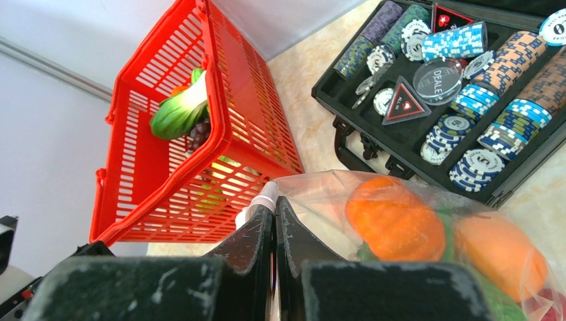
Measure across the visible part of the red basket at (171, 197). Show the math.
Real size ~ 36.8 cm
Edge pixels: (108, 122), (286, 122)
Size in the image = 286 - 108 = 178 px
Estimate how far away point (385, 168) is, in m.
0.425
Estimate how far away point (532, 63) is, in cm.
31.7
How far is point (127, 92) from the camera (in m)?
0.665
